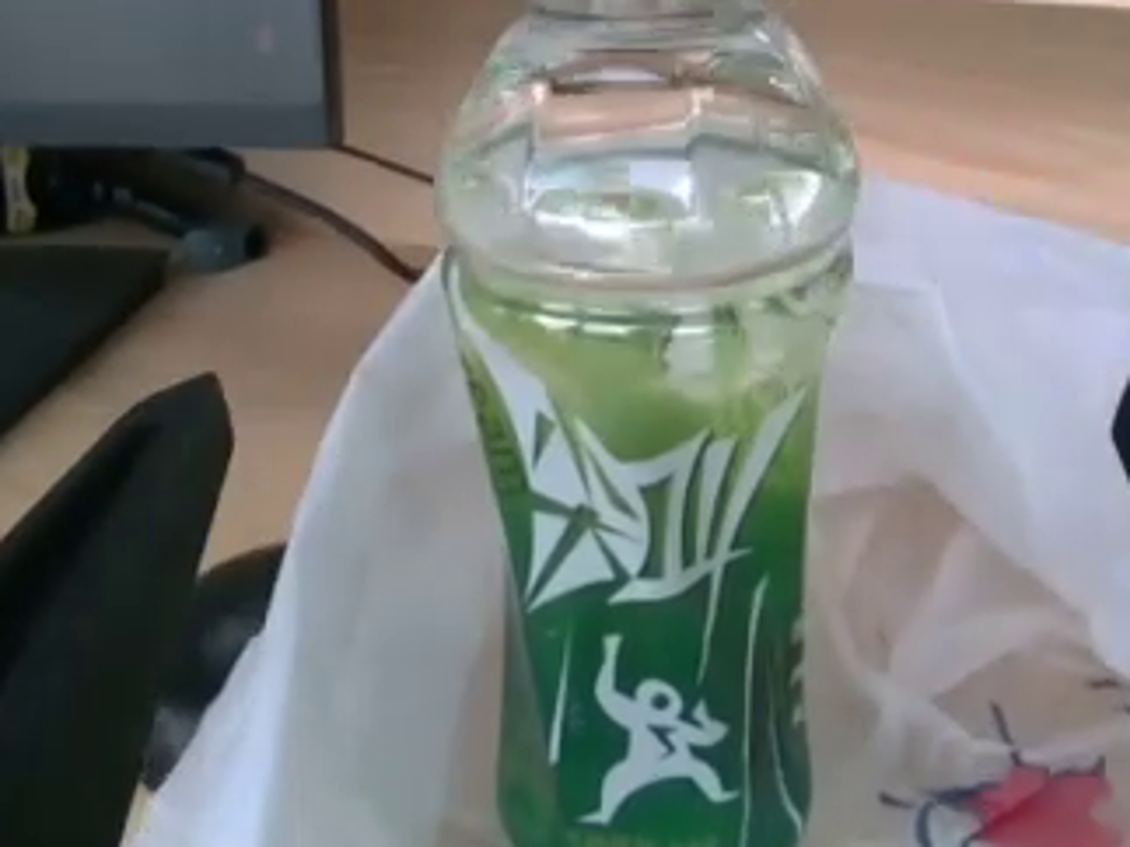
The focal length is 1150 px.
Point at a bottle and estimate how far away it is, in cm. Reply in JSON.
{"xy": [652, 162], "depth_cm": 15.7}
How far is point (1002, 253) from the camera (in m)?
0.234
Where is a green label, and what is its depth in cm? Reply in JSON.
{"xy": [652, 474], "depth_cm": 17.6}
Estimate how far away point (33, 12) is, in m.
0.396
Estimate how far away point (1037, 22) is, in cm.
39.6
